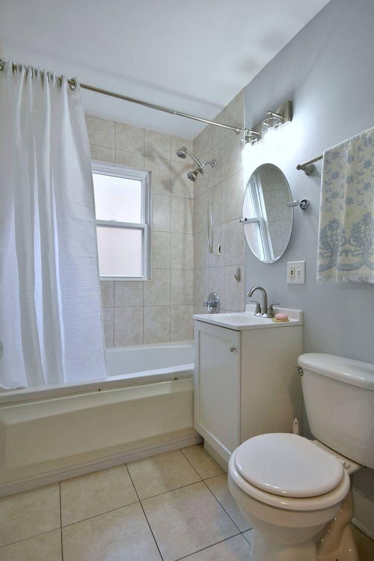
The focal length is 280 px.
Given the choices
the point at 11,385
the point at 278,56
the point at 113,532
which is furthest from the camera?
the point at 278,56

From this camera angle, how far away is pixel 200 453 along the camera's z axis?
1701mm

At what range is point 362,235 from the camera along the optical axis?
43.7 inches

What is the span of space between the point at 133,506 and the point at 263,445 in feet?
2.40

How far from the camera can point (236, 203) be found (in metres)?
2.17

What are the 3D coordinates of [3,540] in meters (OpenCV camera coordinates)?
(-0.73, 1.03, 1.13)

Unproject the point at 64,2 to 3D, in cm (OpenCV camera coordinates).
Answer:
(-63, -144, 147)

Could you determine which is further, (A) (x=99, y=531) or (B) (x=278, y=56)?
(B) (x=278, y=56)

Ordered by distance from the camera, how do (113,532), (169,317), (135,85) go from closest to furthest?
(113,532) → (135,85) → (169,317)

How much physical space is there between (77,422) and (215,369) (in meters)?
0.77

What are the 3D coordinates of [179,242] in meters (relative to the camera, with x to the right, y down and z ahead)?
(-0.07, -0.38, 2.81)

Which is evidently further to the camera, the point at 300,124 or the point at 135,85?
the point at 135,85

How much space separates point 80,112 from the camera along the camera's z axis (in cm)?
162

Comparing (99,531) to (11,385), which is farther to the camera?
(11,385)

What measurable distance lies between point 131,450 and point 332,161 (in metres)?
1.80

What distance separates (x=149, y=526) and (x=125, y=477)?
347 mm

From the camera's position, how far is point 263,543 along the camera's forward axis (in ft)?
3.06

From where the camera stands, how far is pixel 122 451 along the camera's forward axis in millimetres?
1586

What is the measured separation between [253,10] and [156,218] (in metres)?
1.61

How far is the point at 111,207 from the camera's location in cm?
265

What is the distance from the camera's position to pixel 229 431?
139cm

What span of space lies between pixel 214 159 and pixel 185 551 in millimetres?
2492

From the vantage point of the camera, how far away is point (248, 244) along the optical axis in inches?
79.0
